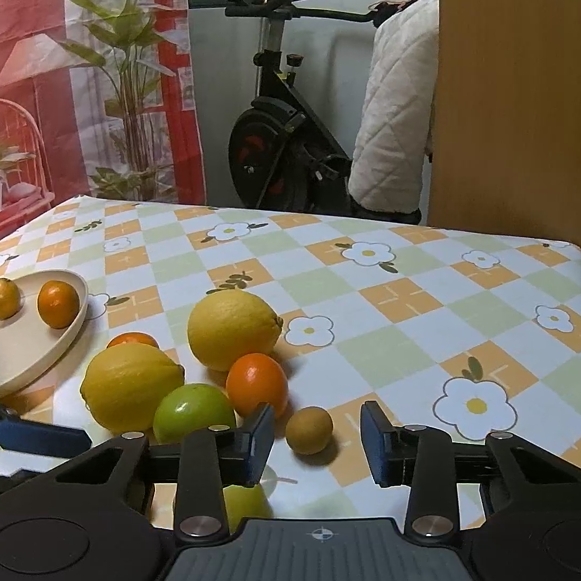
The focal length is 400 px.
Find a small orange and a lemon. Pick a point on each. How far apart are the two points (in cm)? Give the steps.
Small orange: at (257, 379), depth ~ 22.8 cm
Lemon: at (230, 324), depth ~ 24.8 cm
Offset across the image ~ 3.8 cm
Depth offset = 24.8 - 22.8 = 2.0 cm
Straight-line distance = sqrt(offset across the image**2 + depth offset**2) = sqrt(3.8**2 + 2.0**2) = 4.3 cm
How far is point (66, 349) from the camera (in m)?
0.302
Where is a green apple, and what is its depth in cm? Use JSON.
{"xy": [190, 407], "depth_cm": 19.8}
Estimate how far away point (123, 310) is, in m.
0.348
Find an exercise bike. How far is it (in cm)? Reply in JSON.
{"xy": [287, 161], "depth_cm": 125.8}
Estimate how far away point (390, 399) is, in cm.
25.4
